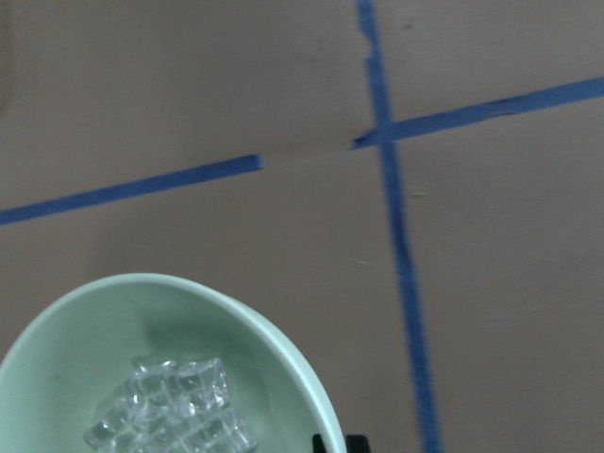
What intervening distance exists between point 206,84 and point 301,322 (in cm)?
15.4

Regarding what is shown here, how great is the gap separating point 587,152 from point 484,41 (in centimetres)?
7.8

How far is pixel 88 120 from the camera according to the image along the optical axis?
0.925 ft

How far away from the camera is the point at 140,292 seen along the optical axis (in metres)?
0.186

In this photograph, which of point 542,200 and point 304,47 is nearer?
point 542,200

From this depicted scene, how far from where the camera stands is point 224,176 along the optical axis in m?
0.261

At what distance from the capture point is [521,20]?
0.231 metres

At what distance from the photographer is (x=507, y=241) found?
0.226m

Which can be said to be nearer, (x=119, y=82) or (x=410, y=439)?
(x=410, y=439)

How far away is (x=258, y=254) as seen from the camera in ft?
0.831

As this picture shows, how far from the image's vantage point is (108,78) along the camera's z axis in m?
0.281

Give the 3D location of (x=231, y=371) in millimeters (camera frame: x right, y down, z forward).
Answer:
(-32, 65, 195)

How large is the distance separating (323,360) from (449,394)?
0.224ft

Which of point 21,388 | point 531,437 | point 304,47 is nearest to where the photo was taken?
point 21,388

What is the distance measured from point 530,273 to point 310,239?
116 mm

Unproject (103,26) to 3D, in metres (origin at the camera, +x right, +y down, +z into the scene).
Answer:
(-0.131, -0.130, 0.285)

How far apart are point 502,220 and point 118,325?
19.3cm

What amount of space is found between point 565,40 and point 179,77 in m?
0.218

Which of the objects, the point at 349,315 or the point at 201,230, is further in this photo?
the point at 201,230

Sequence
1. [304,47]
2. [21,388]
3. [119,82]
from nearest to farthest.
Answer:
[21,388]
[304,47]
[119,82]

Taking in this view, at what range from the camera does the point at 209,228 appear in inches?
10.26

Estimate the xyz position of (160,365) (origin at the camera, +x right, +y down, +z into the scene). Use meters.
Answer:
(-0.064, 0.063, 0.196)

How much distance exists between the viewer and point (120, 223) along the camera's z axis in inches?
10.72
